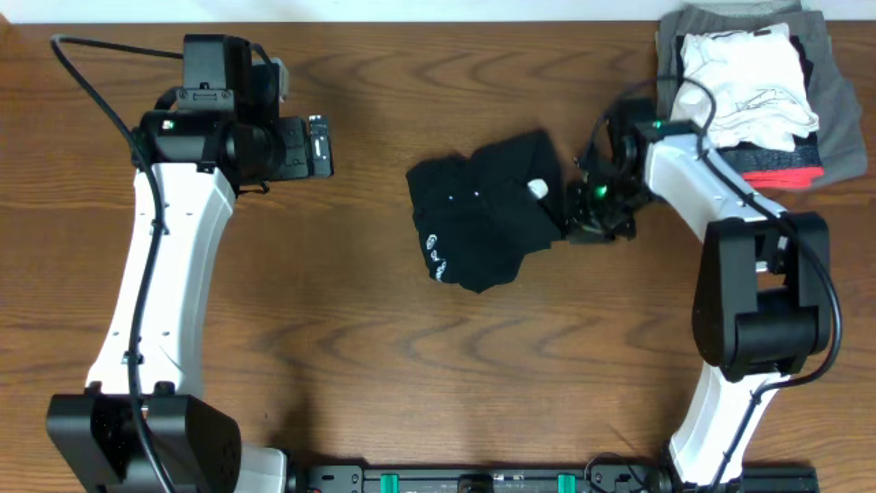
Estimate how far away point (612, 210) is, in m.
0.808
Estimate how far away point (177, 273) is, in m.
0.445
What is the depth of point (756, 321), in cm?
51.0
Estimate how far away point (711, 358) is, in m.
0.538
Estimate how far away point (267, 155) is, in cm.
63.0
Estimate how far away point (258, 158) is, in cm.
60.9
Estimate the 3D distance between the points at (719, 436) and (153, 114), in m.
0.591
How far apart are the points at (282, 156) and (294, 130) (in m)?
0.031
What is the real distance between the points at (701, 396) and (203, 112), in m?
0.530
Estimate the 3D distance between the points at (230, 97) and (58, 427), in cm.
29.5
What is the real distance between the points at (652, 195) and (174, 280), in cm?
55.7
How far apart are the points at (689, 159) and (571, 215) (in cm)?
22.0
